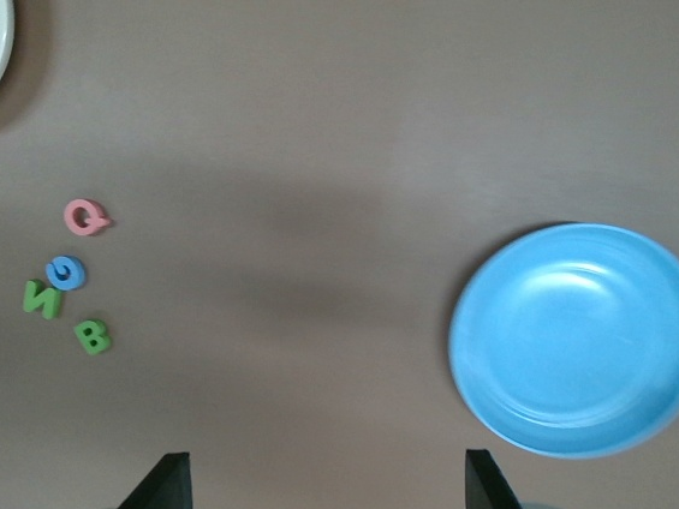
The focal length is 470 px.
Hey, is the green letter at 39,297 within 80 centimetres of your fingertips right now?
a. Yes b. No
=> a
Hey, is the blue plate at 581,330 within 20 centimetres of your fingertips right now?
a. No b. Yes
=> a
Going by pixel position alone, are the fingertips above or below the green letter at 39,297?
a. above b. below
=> b
